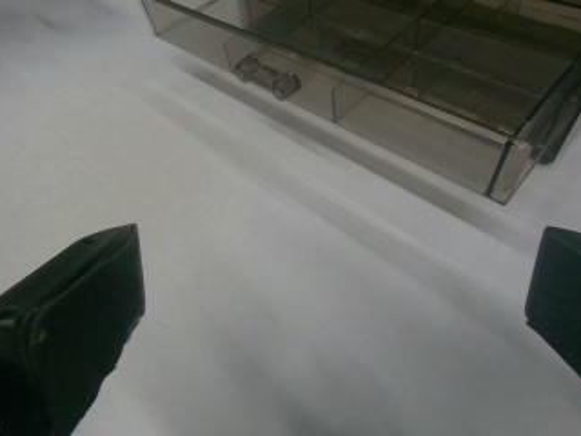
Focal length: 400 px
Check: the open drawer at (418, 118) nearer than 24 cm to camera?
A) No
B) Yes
B)
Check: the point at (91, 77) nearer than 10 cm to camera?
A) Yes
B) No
B)
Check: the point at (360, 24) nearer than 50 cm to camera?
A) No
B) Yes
B)
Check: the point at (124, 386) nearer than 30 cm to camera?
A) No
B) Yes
B)
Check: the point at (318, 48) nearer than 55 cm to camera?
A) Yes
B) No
A)
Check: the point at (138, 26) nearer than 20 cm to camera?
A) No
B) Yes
A)
